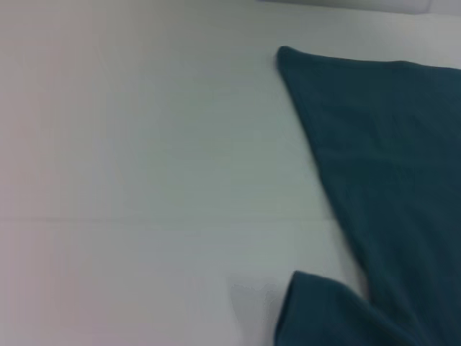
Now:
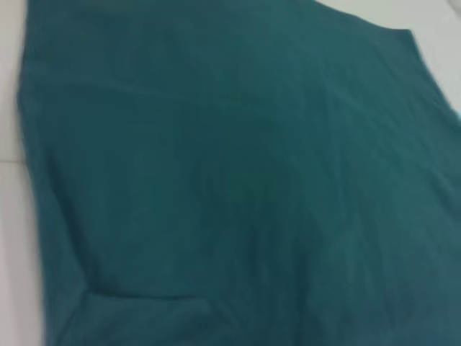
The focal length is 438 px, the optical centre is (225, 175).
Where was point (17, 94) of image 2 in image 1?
[323, 170]
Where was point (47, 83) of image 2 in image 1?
[340, 161]
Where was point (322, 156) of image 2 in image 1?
out of view
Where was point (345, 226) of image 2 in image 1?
out of view
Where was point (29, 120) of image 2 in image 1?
[340, 188]
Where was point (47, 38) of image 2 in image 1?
[326, 131]
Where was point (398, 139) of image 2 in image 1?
out of view
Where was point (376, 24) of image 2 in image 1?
out of view
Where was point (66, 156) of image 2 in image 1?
[380, 212]
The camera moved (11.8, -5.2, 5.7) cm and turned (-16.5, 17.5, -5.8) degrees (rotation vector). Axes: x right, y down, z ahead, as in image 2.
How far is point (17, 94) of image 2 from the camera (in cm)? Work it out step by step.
Same point in image 1: (323, 170)
Lens distortion: small
Corrected for the turn = (323, 170) rotated by (16.5, -17.5, 5.8) degrees = (195, 44)
Parallax in x = 195 - 17 = 178 px
Pixels from centre = 195 - 225 = -30 px
Depth = (focal length * move right - pixels from centre * move ahead) / parallax = (438 * 11.8 - (-30) * 5.7) / 178 = (5168.4 - (-171)) / 178 = 5339.4 / 178 = 30.0 cm
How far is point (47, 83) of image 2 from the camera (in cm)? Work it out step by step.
Same point in image 1: (340, 161)
Lens distortion: small
Corrected for the turn = (340, 161) rotated by (16.5, -17.5, 5.8) degrees = (213, 37)
Parallax in x = 213 - 47 = 166 px
Pixels from centre = 213 - 225 = -12 px
Depth = (focal length * move right - pixels from centre * move ahead) / parallax = (438 * 11.8 - (-12) * 5.7) / 166 = (5168.4 - (-68.4)) / 166 = 5236.8 / 166 = 31.5 cm
